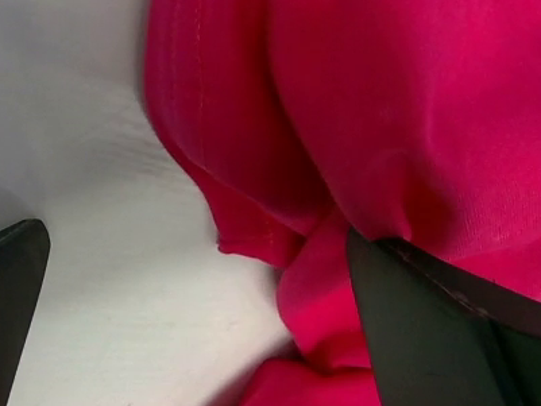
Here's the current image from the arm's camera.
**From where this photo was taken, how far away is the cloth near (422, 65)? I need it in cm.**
12.3 centimetres.

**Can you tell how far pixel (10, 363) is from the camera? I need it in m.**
0.122 metres.

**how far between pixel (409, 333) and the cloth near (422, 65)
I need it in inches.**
2.3 inches.

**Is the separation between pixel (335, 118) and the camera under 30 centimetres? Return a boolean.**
True

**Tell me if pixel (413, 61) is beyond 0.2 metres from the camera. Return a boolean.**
False

